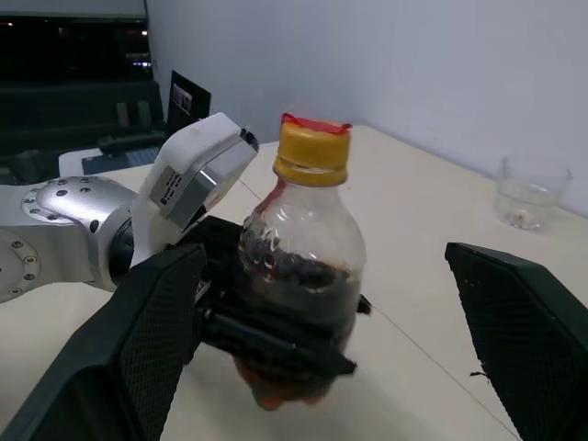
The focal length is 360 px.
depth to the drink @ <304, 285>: 6 in
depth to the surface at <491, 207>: 21 in
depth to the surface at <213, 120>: 6 in
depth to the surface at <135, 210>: 6 in
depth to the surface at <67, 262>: 8 in
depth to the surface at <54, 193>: 8 in
